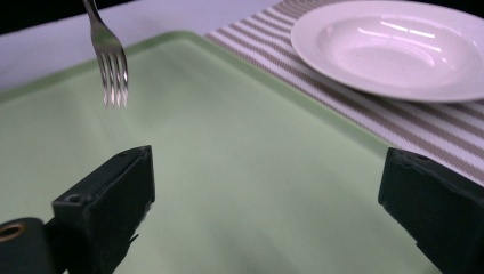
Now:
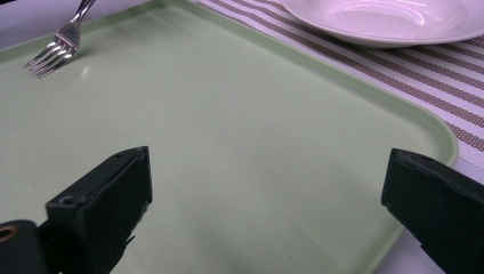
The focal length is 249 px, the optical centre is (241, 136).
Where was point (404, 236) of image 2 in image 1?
out of view
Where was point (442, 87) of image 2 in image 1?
[457, 143]
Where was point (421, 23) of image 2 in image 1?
[436, 68]
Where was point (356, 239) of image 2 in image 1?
out of view
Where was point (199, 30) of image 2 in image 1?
[209, 66]
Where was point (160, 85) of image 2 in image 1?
[168, 129]
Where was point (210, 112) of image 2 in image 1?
[218, 164]
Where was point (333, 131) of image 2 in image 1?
[343, 193]
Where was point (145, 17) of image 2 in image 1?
[156, 50]
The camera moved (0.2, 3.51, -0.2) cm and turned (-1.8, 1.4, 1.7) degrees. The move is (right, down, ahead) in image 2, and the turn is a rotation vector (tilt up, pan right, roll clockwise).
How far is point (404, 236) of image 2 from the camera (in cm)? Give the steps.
Same point in image 1: out of view, so can't triangulate
Estimated depth ~ 12.7 cm
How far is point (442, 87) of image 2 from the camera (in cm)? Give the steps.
Same point in image 1: (457, 143)
Lens distortion: small
With the camera's turn undone = (457, 143) rotated by (1.8, -1.4, -1.7) degrees = (447, 129)
Disparity in y = 129 - 87 = 42 px
Pixels from centre = 129 - 136 = -7 px
Depth = (focal length * move down - pixels from centre * move ahead) / disparity = (249 * 3.51 - (-7) * (-0.2)) / 42 = (873.99 - 1.4) / 42 = 872.59 / 42 = 20.8 cm
